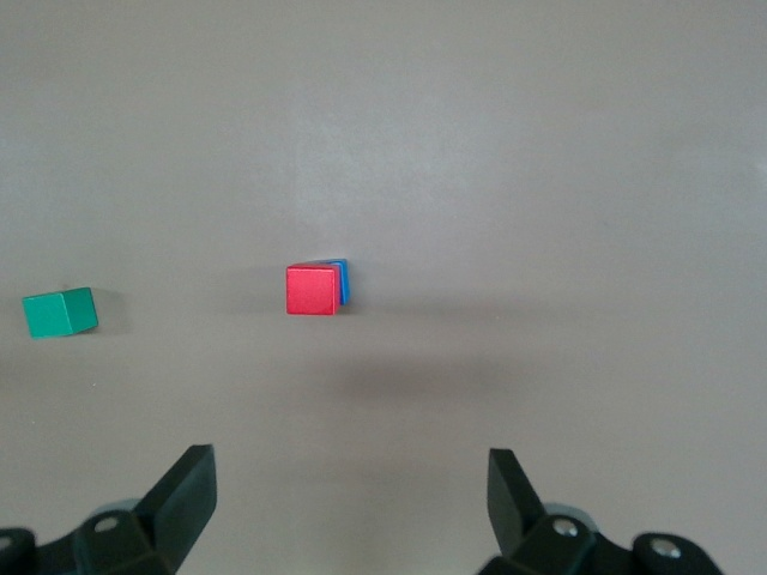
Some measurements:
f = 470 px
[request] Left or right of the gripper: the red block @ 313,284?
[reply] Left.
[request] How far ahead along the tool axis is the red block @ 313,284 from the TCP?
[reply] ~30.8 centimetres.
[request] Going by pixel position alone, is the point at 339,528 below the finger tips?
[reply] Yes.
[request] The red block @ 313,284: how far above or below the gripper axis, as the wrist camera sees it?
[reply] Up 2.9 centimetres.
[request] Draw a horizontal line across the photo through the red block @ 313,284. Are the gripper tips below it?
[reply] Yes.
